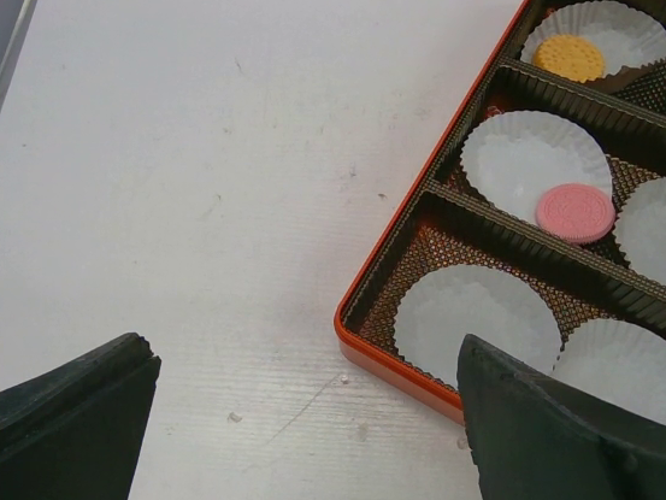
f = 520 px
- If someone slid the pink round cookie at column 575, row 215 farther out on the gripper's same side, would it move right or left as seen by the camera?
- Right.
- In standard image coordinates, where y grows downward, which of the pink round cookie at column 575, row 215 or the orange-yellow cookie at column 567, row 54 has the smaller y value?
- The orange-yellow cookie.
